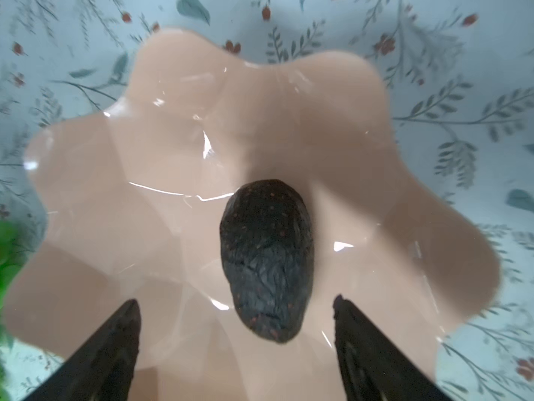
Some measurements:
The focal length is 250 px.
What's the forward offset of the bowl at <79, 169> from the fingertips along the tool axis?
about 0.071 m

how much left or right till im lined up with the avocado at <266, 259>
right 0.012 m

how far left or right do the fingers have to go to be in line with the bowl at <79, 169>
left 0.097 m

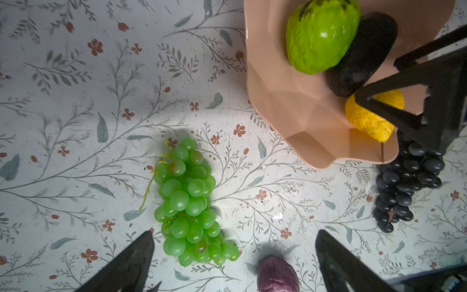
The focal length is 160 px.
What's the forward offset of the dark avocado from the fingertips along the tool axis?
about 0.145 m

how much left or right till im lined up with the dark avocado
right 0.145 m

